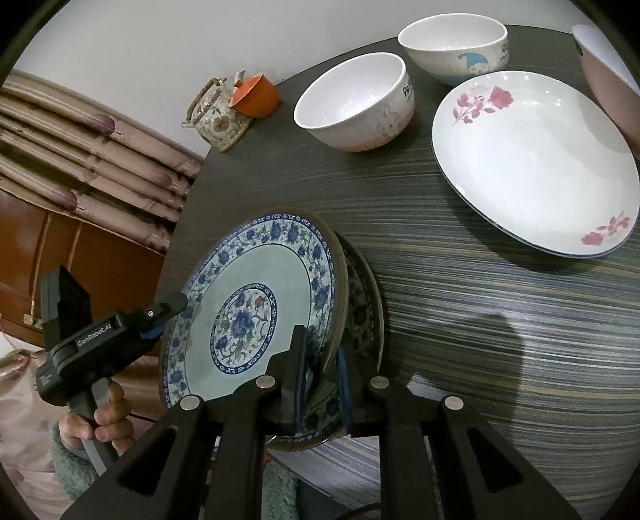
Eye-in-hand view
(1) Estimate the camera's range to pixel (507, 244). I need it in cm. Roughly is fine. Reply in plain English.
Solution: The estimated depth of pixel (507, 244) from the camera is 12 centimetres.
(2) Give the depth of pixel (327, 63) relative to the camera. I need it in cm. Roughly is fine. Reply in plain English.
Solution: Seen from the camera, pixel (327, 63) lies at a depth of 34 centimetres.
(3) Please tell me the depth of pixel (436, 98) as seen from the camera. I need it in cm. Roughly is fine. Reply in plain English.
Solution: In camera coordinates, pixel (436, 98) has a depth of 18 centimetres.
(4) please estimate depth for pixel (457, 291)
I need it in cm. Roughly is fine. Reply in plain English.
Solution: The camera is separated from pixel (457, 291) by 14 centimetres.
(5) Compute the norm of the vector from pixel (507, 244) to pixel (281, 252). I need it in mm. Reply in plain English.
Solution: The vector from pixel (507, 244) to pixel (281, 252) has a length of 160 millimetres.
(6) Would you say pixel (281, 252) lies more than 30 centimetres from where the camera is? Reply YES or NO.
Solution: NO.
